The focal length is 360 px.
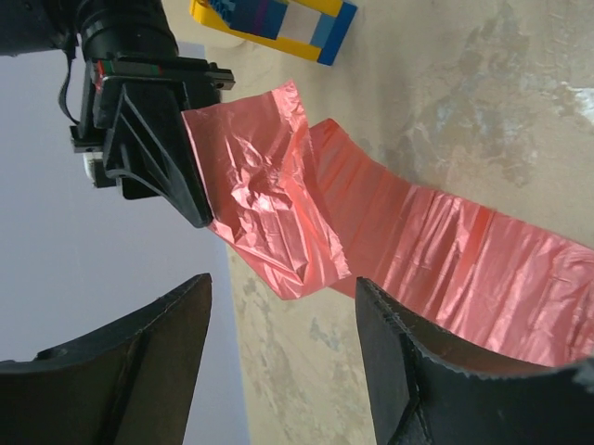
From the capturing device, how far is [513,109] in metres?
0.26

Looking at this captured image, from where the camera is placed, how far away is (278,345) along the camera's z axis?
55.5cm

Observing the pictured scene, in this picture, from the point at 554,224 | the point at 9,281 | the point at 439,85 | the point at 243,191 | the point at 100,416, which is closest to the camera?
the point at 100,416

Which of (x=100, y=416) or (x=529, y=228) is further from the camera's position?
(x=529, y=228)

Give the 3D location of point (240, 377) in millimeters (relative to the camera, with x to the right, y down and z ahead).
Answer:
(-121, 298, 703)

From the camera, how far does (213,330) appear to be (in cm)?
68.5

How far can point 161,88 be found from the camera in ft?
0.63

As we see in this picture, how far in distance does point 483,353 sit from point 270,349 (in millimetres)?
533

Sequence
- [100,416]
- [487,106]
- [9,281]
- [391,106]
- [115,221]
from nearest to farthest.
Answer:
[100,416], [487,106], [391,106], [9,281], [115,221]

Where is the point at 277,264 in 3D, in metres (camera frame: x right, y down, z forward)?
(-0.013, 0.020, 0.183)

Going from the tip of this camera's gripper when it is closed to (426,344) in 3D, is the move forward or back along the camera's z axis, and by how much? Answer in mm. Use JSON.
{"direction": "back", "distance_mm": 66}

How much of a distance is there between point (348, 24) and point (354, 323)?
325 millimetres

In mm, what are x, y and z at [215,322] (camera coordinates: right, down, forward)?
(-166, 184, 688)

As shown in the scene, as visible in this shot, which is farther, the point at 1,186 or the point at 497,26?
the point at 1,186

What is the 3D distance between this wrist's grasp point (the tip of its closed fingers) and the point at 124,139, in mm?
147

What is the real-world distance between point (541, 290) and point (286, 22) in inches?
12.39

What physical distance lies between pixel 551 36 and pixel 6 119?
67.4cm

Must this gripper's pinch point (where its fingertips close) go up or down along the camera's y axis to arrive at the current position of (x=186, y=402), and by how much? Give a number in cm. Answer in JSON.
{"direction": "down", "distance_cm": 3.3}

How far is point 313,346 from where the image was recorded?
0.48 m

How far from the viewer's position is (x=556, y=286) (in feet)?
0.81

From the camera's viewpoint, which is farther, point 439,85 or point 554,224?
point 439,85

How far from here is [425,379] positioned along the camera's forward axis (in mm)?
70

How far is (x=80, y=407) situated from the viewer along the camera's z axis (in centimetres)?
5.9

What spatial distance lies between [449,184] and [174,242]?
1.662 feet

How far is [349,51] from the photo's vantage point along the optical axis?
382 millimetres

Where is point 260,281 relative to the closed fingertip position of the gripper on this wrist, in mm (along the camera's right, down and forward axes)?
(-60, 65, 433)

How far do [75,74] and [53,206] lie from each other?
8.61 inches
